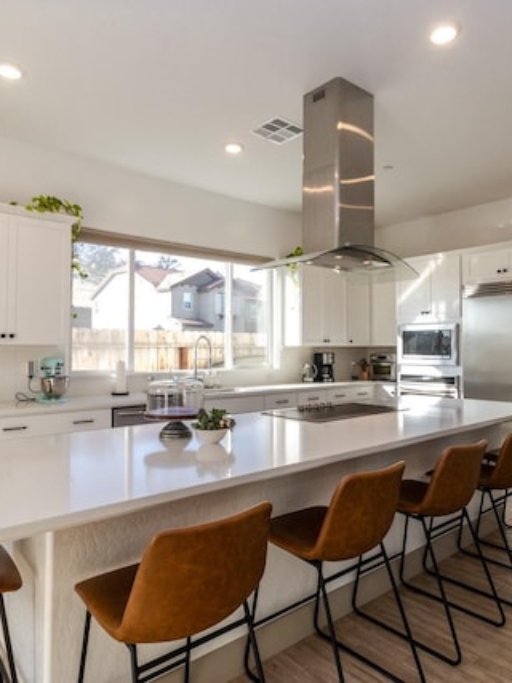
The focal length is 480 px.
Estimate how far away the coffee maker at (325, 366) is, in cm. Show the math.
Opposite edges: (323, 351), (323, 382)
Real size ~ 37.9 cm
Size in pixels = 382 - 351 = 31 px
Distance = focal length * real size / size in pixels = 480 * 37.9 / 31 = 586.8 cm
